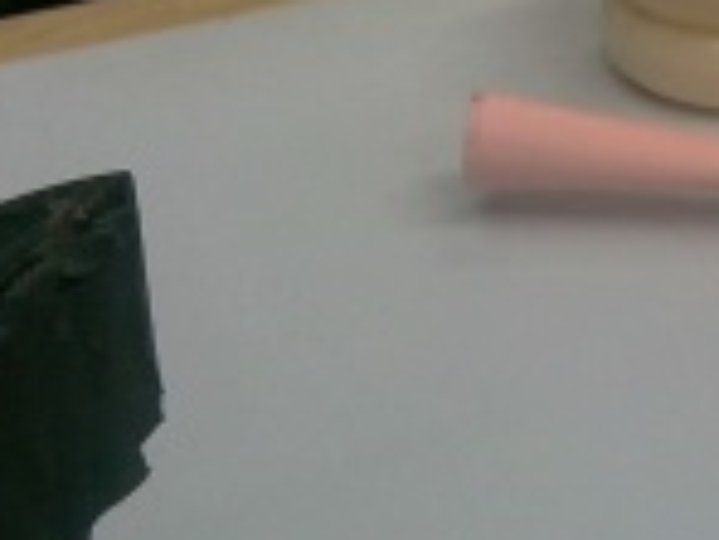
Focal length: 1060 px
> Which is the more distant of the spot at 323,372 and the spot at 279,167?
spot at 279,167
> Of the two, the spot at 575,192 and the spot at 177,445, which one is farther back?
spot at 575,192
> how far away is the spot at 575,192 from the spot at 177,445
(in meters) Number only.
0.146
